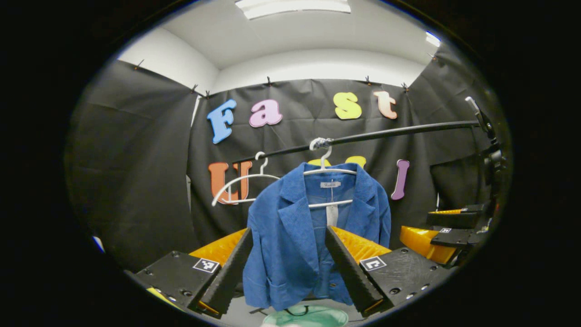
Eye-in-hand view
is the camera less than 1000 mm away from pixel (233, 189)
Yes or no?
yes
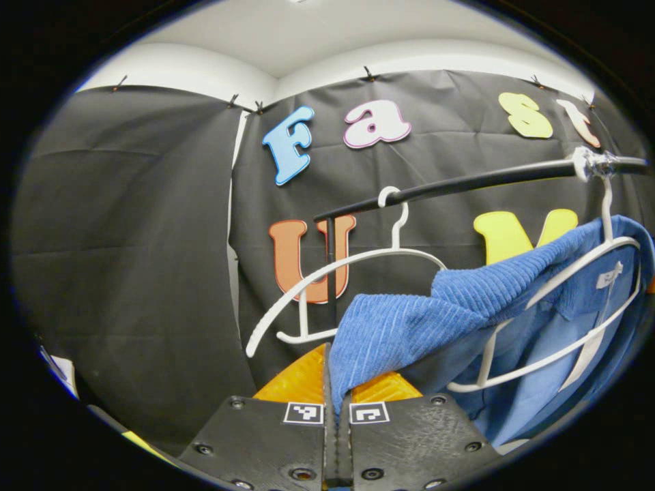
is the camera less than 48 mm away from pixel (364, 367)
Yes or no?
no
